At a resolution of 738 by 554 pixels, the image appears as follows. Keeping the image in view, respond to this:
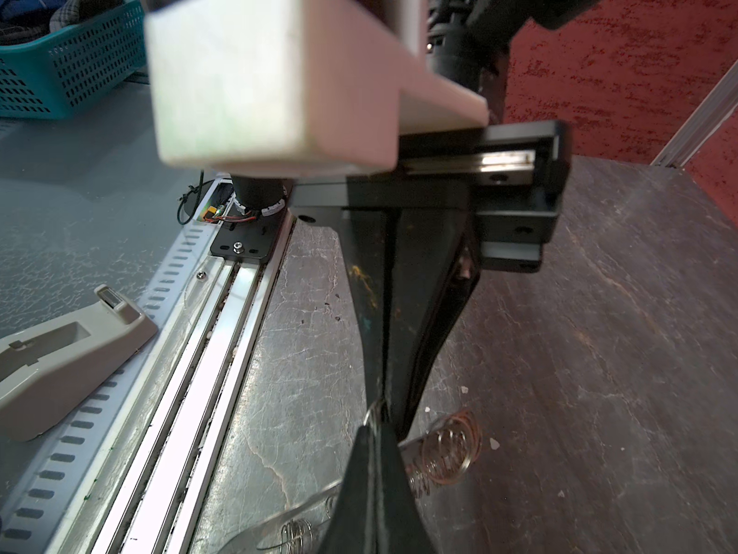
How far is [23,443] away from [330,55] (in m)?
0.371

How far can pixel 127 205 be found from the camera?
409mm

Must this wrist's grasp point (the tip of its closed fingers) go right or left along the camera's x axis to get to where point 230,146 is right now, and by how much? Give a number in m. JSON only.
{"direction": "left", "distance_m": 0.019}

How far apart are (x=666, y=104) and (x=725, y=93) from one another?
80 mm

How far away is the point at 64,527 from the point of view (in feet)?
0.723

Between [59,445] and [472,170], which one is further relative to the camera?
[59,445]

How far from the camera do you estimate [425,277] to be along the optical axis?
0.101 metres

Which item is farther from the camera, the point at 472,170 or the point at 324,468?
the point at 324,468

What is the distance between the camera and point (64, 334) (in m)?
0.265

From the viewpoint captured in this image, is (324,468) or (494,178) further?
(324,468)

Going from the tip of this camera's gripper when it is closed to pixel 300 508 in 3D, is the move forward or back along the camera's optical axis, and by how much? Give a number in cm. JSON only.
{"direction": "forward", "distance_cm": 13.7}

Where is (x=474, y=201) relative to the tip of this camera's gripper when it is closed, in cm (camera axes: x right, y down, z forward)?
(3.9, -7.5, 1.9)

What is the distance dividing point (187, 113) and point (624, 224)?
620mm

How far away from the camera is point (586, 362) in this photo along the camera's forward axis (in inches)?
13.26

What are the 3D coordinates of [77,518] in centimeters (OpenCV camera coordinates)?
(-20.8, 16.0, 22.4)

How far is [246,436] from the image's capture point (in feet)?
0.871

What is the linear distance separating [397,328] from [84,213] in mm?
479

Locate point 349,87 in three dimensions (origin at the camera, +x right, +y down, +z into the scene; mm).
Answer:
(-3, -25, 43)

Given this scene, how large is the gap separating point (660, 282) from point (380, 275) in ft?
1.640

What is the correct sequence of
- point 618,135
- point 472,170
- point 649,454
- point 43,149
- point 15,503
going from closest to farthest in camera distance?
1. point 472,170
2. point 15,503
3. point 649,454
4. point 43,149
5. point 618,135

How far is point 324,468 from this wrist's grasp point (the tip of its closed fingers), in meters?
0.192

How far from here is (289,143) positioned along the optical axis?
0.038 m

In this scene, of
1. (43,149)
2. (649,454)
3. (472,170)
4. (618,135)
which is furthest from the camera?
(618,135)

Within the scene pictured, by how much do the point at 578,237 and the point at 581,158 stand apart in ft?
0.775

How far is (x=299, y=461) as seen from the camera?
0.259m

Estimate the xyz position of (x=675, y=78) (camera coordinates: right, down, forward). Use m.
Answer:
(0.556, -0.336, 0.557)

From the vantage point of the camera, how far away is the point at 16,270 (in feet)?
1.102
